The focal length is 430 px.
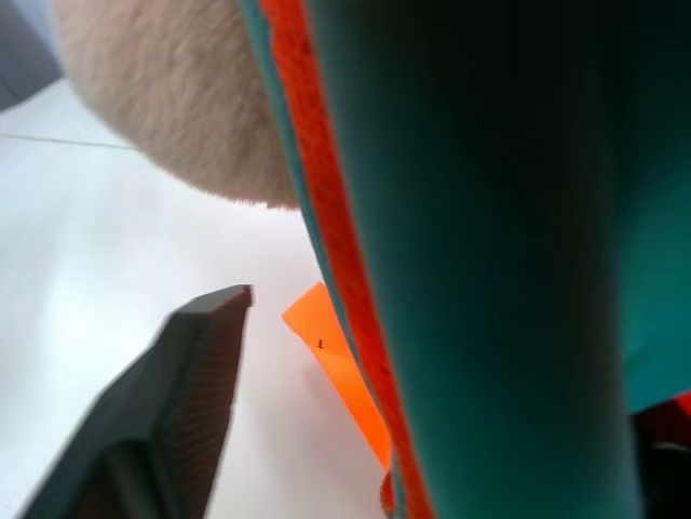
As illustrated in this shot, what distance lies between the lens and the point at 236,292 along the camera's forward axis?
0.328 feet

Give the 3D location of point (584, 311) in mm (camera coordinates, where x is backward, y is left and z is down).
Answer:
(-62, -36, 8)

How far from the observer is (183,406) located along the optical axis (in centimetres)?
6.1

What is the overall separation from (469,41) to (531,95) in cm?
1.1

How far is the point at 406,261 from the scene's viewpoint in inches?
2.45

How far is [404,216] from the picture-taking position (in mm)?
61

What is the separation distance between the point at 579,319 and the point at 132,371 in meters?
0.069

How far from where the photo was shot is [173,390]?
0.062 m

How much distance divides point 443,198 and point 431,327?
0.019 m

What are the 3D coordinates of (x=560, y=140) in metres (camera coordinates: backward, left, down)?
(-0.057, -0.030, -0.016)

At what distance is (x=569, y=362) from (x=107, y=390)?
70 mm

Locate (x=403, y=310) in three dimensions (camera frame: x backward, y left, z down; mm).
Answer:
(-65, -10, 8)

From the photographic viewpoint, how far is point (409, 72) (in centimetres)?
5.4

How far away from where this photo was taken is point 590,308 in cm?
6.3

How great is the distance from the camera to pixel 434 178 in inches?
2.29

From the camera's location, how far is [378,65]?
0.055 m

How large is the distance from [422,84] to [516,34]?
0.50 inches
